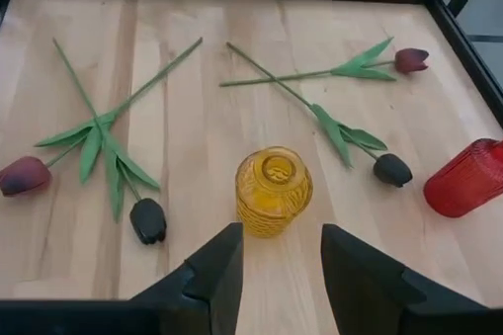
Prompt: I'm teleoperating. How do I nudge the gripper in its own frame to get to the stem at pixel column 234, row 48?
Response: The hand-frame displacement from the fingertips to the stem at pixel column 234, row 48 is 0.043 meters left, 0.071 meters up and 0.430 meters forward.

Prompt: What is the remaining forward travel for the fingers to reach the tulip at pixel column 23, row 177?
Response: Looks like 0.199 meters.

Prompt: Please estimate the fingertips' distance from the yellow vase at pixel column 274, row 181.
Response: I estimate 0.164 meters.

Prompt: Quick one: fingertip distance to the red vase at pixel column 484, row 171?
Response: roughly 0.309 meters

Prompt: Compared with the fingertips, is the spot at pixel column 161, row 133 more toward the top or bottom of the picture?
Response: The spot at pixel column 161, row 133 is nearer the top of the picture than the fingertips.

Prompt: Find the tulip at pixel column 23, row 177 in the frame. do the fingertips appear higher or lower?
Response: The fingertips are lower in the frame.

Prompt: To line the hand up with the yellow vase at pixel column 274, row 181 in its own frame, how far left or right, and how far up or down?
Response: Go 0.005 meters right and 0.041 meters down.

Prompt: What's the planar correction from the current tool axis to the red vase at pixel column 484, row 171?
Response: Move the gripper 0.222 meters right and 0.050 meters down.

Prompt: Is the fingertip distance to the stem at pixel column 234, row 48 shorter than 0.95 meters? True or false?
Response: True.

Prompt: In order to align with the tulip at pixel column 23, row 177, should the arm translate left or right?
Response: I'd say left.

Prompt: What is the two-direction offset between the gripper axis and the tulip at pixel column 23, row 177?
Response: The in-plane displacement from the gripper axis to the tulip at pixel column 23, row 177 amounts to 0.241 meters left and 0.053 meters down.

